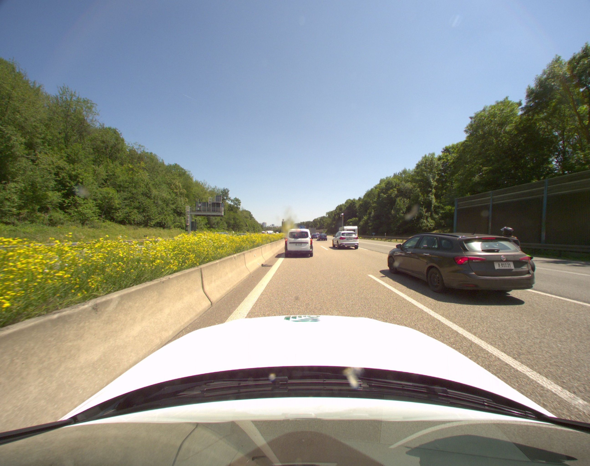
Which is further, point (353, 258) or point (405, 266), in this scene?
point (353, 258)

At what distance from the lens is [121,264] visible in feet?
9.03

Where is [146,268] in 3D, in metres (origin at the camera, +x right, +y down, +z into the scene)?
(-2.18, 0.51, 3.14)

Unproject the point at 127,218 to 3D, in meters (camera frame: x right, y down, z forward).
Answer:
(-32.66, -2.47, 41.97)

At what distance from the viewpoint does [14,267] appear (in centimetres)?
188

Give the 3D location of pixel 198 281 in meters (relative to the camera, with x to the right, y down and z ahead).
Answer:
(-2.02, 0.98, 4.42)

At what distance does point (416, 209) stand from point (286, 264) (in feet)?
134

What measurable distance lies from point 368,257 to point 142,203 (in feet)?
155

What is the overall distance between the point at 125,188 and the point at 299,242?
45060 millimetres

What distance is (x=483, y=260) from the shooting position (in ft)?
14.5

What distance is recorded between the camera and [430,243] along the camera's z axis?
615 centimetres

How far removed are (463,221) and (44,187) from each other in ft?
168

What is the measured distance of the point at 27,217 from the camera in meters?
25.7

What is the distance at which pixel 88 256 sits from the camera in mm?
2779

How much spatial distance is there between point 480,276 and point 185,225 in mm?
64763

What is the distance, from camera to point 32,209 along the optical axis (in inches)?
1132

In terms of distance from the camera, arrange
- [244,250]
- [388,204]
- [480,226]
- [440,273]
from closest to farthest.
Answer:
[440,273]
[244,250]
[480,226]
[388,204]

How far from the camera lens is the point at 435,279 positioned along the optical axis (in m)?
5.56

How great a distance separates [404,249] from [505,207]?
15.9 metres

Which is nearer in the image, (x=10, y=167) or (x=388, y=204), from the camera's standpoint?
(x=10, y=167)

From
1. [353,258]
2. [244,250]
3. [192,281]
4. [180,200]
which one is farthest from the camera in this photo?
[180,200]

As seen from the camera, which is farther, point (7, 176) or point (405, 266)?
point (7, 176)

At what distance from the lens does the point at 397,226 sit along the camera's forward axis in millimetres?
48671
